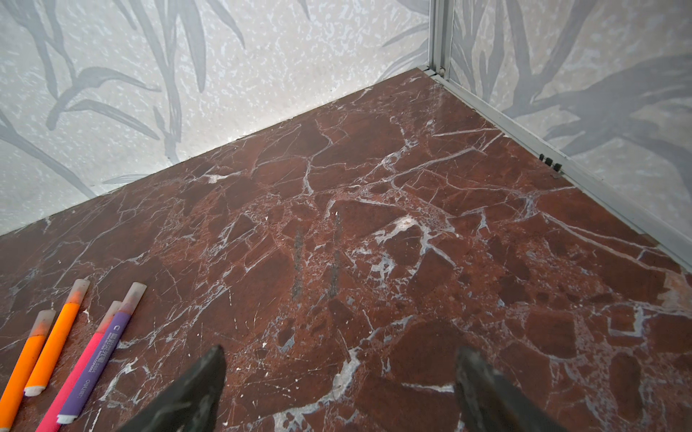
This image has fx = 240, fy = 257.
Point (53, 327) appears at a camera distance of 32.2 centimeters.
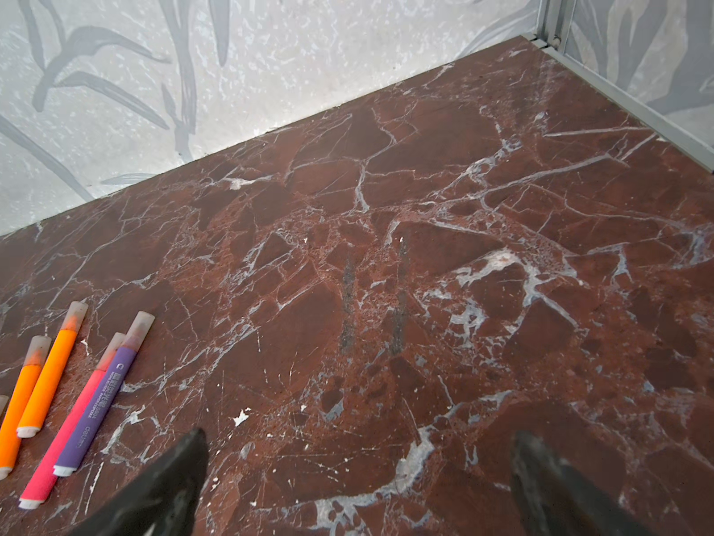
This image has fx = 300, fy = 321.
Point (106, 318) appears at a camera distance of 33.7 centimeters.
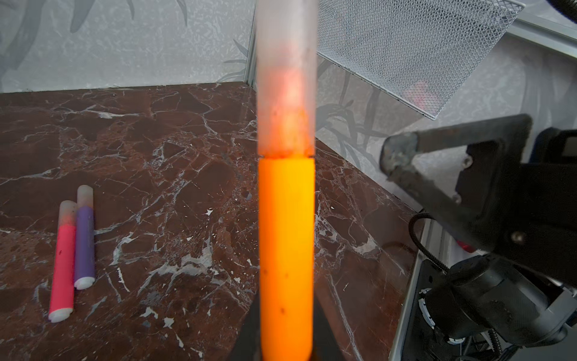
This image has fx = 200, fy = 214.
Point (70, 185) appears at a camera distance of 28.3 centimeters.
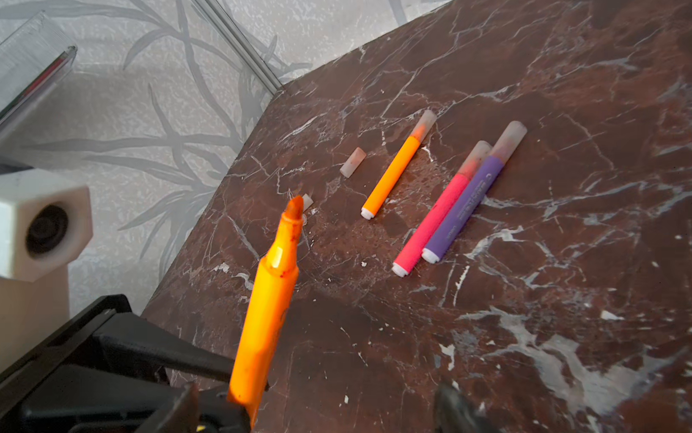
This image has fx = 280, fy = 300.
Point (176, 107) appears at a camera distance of 63.2 centimeters.
